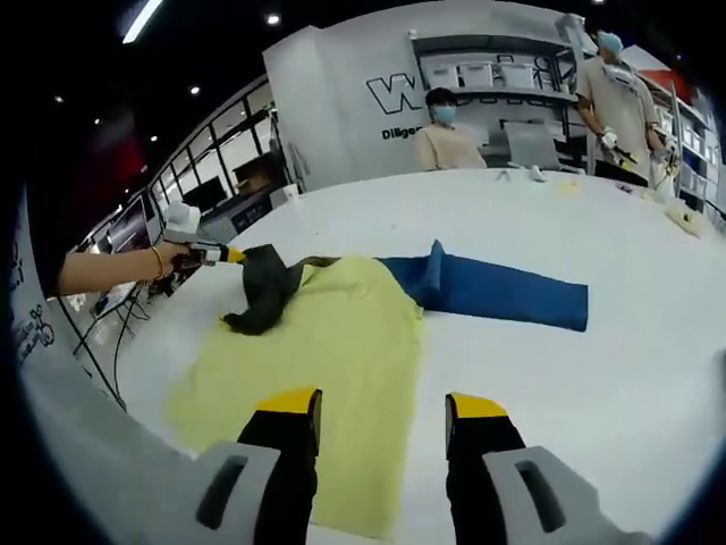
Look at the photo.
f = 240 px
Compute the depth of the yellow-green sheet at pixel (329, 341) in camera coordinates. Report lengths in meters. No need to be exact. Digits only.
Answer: 0.29
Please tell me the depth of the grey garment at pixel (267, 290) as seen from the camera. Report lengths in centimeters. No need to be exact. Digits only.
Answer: 37
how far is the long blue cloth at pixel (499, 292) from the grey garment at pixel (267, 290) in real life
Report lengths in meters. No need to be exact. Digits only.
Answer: 0.35
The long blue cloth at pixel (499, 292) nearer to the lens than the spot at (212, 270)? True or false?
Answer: True
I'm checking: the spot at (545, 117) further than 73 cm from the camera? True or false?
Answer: True
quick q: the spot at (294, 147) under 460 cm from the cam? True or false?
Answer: True
